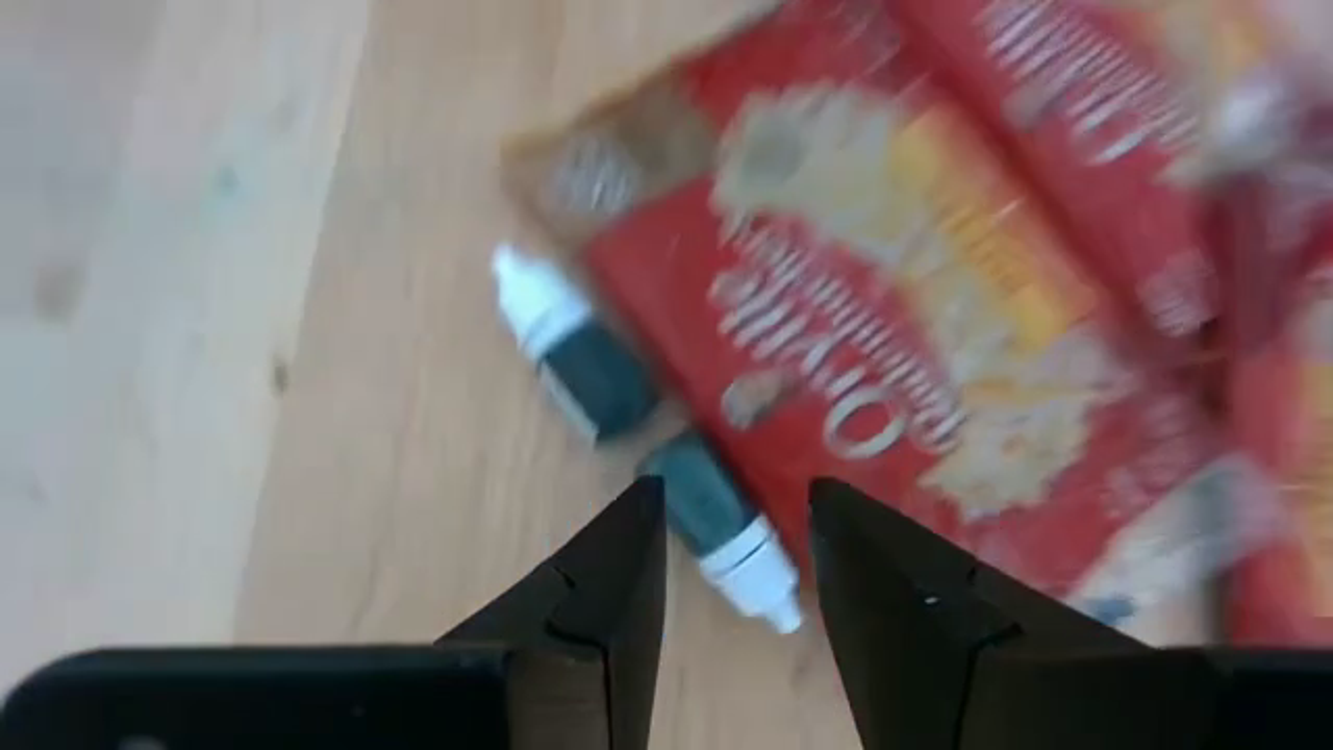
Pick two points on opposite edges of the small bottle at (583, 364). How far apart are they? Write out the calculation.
Physical size ≈ 5.0 cm
Endpoints: (493, 256), (635, 426)
Size in the image = √((635 − 493)² + (426 − 256)²) = 222 px
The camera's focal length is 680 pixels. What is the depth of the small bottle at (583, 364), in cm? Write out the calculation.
Depth = focal length × physical size / size in the image = 680 × 5.0 / 222 = 15.3 cm
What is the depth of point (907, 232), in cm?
16.5
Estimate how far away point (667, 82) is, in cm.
16.9
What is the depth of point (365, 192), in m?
0.163
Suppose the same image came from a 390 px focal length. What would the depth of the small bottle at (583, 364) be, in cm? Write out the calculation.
Depth = focal length × physical size / size in the image = 390 × 5.0 / 222 = 8.8 cm
